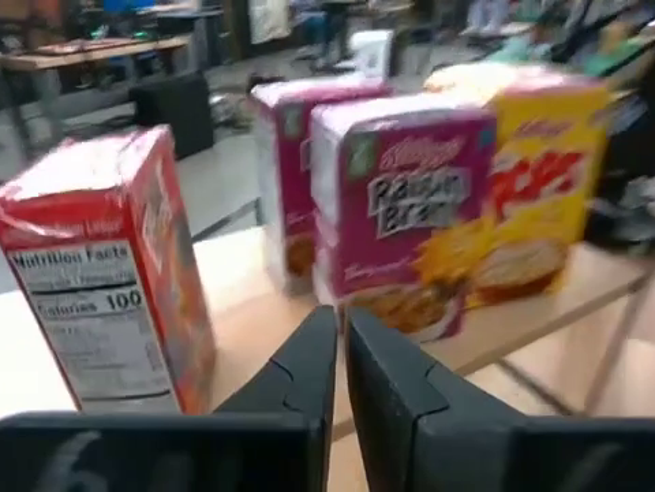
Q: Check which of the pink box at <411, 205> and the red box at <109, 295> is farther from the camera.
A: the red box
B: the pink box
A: B: the pink box
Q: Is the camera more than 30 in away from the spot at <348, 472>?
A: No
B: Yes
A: A: No
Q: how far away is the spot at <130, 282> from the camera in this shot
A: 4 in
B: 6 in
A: B: 6 in
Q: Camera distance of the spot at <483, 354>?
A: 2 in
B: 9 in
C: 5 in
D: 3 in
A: B: 9 in
